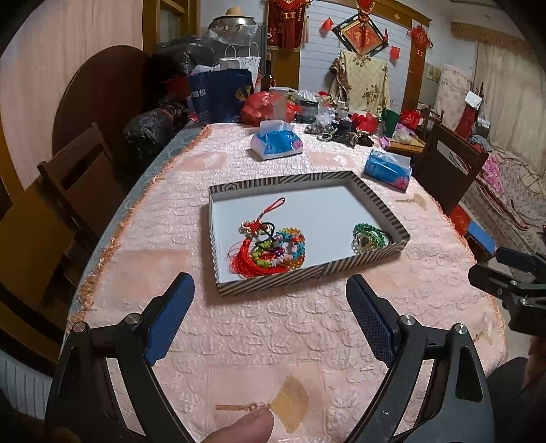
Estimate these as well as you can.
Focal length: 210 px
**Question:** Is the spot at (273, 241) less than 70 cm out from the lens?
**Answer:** yes

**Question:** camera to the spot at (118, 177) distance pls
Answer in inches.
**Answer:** 32.3

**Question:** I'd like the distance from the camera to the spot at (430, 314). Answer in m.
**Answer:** 0.247

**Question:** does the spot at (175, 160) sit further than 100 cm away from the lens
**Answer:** no

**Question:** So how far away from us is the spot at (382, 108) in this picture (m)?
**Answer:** 2.490

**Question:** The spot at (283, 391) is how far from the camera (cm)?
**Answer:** 19.1

